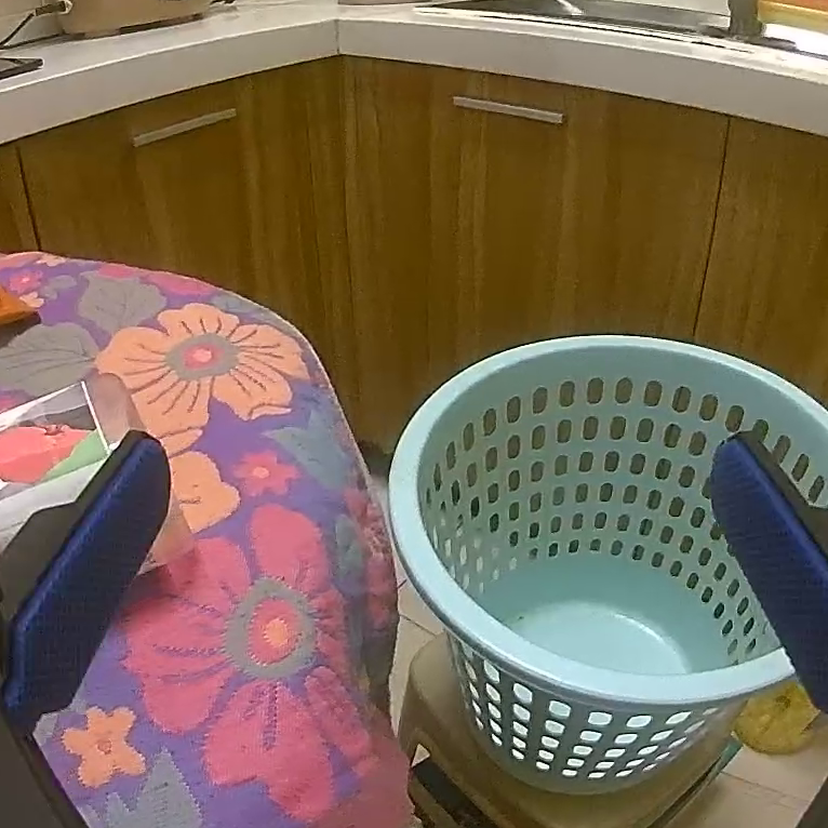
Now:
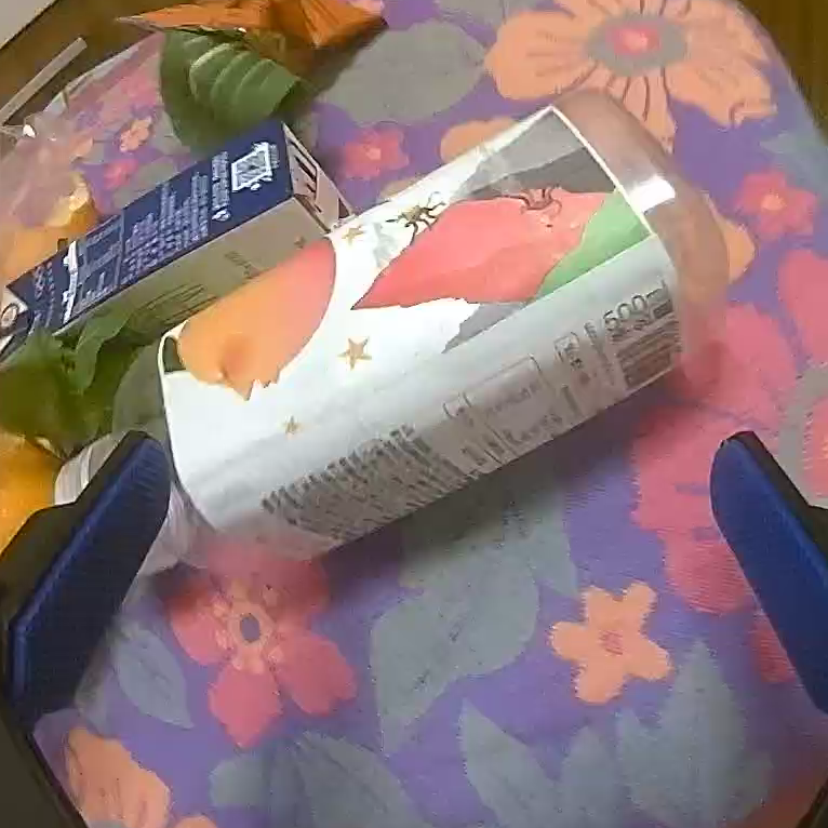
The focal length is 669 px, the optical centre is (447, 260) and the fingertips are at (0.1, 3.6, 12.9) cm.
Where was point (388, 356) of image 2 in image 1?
out of view
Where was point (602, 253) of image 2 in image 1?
[79, 463]
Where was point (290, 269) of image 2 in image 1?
out of view
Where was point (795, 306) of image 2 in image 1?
[258, 539]
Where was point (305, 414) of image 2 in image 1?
out of view
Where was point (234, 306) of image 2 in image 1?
out of view
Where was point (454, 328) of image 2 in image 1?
out of view
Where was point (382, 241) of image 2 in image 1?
out of view
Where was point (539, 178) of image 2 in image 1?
[58, 419]
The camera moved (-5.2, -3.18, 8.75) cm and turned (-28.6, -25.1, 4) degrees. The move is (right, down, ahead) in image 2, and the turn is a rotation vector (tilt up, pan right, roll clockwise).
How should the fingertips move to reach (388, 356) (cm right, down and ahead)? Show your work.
In image 1: out of view, so can't triangulate
Estimated depth ≈ 12.8 cm
Right of the camera = (x - centre x) · depth / focal length = (388 - 447) · 12.8 / 669 = -1.1 cm
Down from the camera = (y - centre y) · depth / focal length = (356 - 260) · 12.8 / 669 = 1.8 cm
From the fingertips = (right, down, depth) - fingertips = (-1.1, 1.8, 12.8) - (0.1, 3.6, 12.9) = (-1.2, -1.8, -0.1) cm
If I closed now, would that point be between the fingertips? maybe
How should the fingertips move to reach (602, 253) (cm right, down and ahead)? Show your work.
In image 1: (79, 463)
Lens distortion: too large to triangulate
Estimated depth ≈ 12.3 cm
Right of the camera = (x - centre x) · depth / focal length = (602 - 447) · 12.3 / 669 = 2.8 cm
Down from the camera = (y - centre y) · depth / focal length = (253 - 260) · 12.3 / 669 = -0.1 cm
From the fingertips = (right, down, depth) - fingertips = (2.8, -0.1, 12.3) - (0.1, 3.6, 12.9) = (2.7, -3.7, -0.6) cm
If I closed now, would that point be between the fingertips? no
